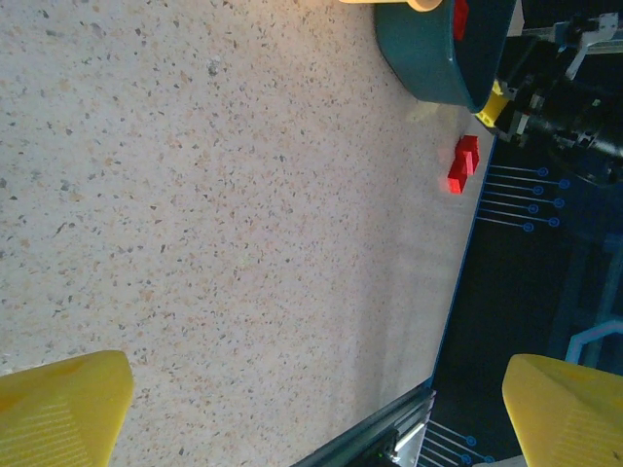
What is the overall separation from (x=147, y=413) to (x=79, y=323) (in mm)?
71

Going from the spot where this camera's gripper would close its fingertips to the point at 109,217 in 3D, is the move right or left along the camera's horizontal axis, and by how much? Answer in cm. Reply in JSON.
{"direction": "left", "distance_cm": 8.9}

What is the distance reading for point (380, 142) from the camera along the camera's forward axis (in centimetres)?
35.1

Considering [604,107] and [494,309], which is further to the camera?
[494,309]

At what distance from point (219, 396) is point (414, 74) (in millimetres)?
285

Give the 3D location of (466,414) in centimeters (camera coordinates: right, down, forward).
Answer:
(30.4, 35.6, 73.4)

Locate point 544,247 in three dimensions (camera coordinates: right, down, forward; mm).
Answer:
(435, 27, 701)

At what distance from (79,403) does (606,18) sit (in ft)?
1.912

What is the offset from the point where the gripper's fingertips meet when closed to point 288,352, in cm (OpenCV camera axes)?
(-1.9, 6.1, 20.8)

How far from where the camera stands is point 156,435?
210mm

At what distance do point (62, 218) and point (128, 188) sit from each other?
0.029 meters

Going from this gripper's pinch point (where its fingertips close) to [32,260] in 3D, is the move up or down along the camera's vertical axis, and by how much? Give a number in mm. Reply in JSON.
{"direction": "up", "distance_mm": 24}

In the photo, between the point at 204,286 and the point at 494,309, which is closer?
the point at 204,286

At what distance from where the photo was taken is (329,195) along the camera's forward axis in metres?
0.301

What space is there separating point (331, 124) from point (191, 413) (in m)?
0.217

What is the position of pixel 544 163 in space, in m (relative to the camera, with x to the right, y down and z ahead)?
(0.446, -0.132, 0.718)

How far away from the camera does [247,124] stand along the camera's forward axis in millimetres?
216

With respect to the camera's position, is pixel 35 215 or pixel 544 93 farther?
pixel 544 93

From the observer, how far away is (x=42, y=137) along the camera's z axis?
0.451ft

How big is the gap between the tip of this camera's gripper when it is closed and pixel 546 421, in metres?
0.050

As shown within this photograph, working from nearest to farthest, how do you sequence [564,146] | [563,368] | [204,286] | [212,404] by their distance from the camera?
[563,368], [204,286], [212,404], [564,146]

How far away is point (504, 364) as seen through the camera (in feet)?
2.335

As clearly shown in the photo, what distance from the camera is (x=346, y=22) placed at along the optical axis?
27.0 cm

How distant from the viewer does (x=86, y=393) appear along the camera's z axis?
0.253 ft

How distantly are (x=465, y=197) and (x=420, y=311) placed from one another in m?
0.215

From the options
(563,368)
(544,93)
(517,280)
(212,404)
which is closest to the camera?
(563,368)

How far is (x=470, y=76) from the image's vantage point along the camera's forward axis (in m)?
0.379
